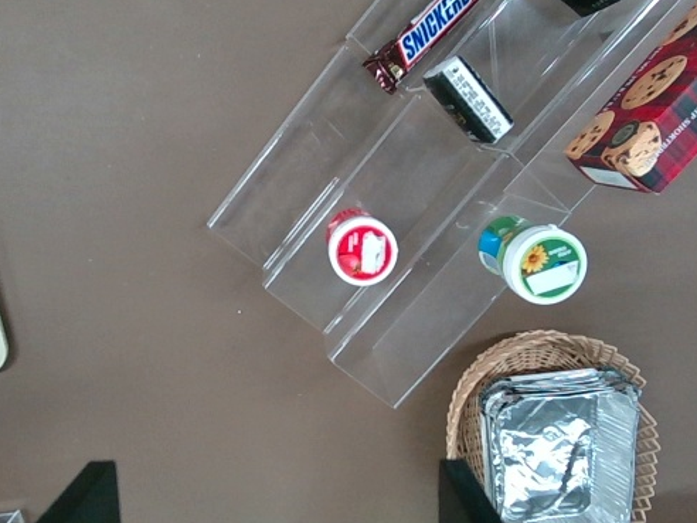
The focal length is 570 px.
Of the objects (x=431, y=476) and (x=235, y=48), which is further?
(x=431, y=476)

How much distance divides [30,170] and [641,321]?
2.194ft

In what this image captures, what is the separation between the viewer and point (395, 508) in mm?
679

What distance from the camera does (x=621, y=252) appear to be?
627 mm

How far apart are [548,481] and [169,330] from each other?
0.436 m

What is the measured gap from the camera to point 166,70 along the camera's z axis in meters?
0.539

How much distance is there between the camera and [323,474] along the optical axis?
658 millimetres

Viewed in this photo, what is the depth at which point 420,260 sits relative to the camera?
60.5 centimetres

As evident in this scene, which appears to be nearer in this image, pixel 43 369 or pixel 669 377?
pixel 43 369

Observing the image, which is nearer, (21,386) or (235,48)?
(235,48)

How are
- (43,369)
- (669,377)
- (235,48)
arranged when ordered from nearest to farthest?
(235,48) → (43,369) → (669,377)

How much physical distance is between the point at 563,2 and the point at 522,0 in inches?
2.26

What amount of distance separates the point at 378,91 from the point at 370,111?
2.0 cm

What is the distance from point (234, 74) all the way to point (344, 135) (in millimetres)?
123

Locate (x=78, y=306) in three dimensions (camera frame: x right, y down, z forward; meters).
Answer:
(-0.287, 0.048, 0.584)

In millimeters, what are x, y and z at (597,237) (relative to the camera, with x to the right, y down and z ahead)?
(265, -26, 620)

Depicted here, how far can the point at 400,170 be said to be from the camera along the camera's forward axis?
1.924 feet

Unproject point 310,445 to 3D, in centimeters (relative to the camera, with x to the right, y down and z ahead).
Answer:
(-4.4, 21.4, 64.7)

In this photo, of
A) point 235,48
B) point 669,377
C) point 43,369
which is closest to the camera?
point 235,48

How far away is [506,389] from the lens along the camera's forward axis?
596 mm

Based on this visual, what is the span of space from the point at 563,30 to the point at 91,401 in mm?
623

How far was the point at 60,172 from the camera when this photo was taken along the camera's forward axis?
550 millimetres

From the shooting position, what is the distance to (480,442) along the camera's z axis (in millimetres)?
620
